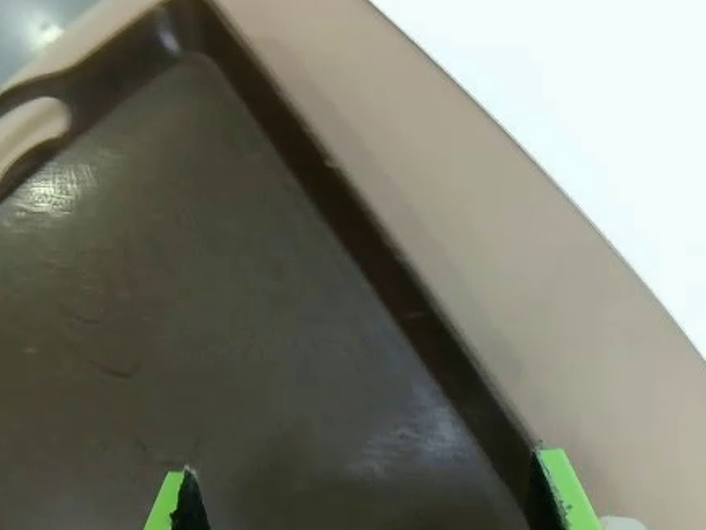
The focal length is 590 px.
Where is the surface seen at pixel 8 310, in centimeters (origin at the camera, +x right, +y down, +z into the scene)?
(-18.7, 2.3, 28.3)

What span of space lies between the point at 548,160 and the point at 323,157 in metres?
0.104

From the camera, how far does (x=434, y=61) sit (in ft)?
0.915

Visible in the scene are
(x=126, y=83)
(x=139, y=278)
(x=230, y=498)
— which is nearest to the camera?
(x=230, y=498)

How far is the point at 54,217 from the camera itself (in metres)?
0.289

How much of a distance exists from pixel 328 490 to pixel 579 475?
0.357 feet

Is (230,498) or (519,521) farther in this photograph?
(230,498)

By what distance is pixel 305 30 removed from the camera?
0.293 metres

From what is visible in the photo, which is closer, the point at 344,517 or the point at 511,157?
the point at 344,517

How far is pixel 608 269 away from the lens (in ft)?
0.807

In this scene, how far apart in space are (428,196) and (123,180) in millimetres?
154

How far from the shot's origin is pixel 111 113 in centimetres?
29.6

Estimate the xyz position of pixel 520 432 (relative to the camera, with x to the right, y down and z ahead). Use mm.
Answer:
(64, 63, 212)

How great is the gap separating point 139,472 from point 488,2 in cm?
29.2

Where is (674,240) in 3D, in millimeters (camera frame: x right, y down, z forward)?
(148, -12, 244)

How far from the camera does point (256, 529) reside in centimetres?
24.0

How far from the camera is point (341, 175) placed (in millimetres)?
244

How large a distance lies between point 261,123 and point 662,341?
21.2 centimetres

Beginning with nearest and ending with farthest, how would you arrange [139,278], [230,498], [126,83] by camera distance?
[230,498], [139,278], [126,83]

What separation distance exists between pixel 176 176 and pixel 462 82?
0.482ft

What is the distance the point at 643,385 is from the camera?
0.233 meters

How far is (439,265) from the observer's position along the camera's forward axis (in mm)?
257

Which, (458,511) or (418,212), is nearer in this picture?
(458,511)
